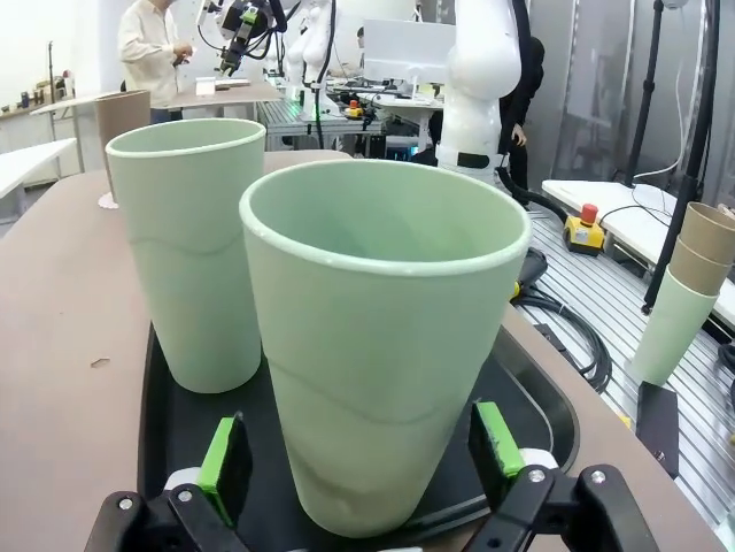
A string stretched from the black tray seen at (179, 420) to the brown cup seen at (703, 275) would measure 0.544 m.
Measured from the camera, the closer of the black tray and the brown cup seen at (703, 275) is the black tray.
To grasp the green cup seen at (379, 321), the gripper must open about 0.068 m.
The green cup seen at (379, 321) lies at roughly 0.092 m from the camera.
